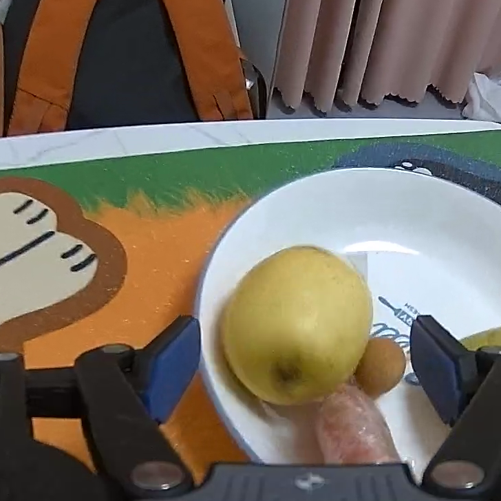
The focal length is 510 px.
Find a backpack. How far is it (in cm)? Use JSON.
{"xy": [97, 32], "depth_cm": 51.2}
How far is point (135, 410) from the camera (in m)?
0.075
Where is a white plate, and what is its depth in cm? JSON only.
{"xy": [433, 246], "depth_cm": 29.6}
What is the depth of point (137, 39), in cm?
52.6
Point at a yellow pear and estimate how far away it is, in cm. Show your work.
Pixel: (296, 321)
Opposite edges: (257, 396), (336, 255)
Apparent span = √((336 - 257)² + (396 - 255)²) = 162 px
Real span ≈ 6.5 cm
Depth = focal length · real span / apparent span = 510 · 6.5 / 162 = 20.5 cm
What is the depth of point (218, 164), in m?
0.342
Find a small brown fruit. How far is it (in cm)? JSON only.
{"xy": [380, 370], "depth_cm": 21.8}
